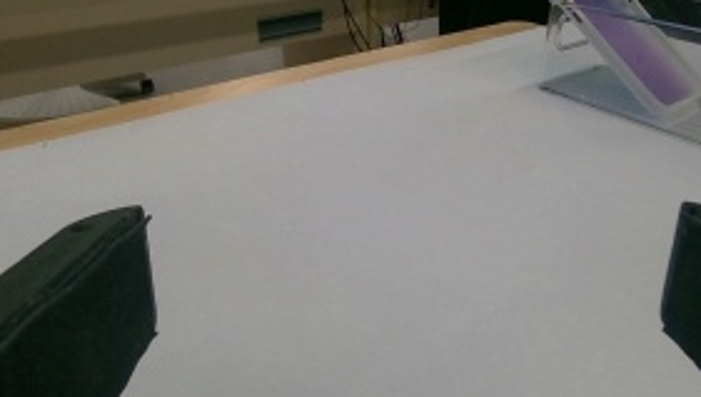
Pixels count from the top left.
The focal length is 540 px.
What's the camera's distance to point (532, 335)? Tell me briefly. Answer: The distance between the lens and point (532, 335) is 0.22 metres.
What's the camera's distance to point (148, 66)? Tell me briefly. Answer: The distance between the lens and point (148, 66) is 1.41 metres.
What's the camera's distance to the phone case at (627, 33)? Tell me briefly. Answer: The distance between the lens and the phone case at (627, 33) is 0.39 metres.
What's the camera's distance to point (380, 133)? Tell me briefly. Answer: The distance between the lens and point (380, 133) is 0.38 metres.
What's the camera's distance to point (360, 1)? Tell me briefly. Answer: The distance between the lens and point (360, 1) is 1.66 metres.
What's the camera's distance to point (130, 23)? Tell me briefly. Answer: The distance between the lens and point (130, 23) is 1.34 metres.
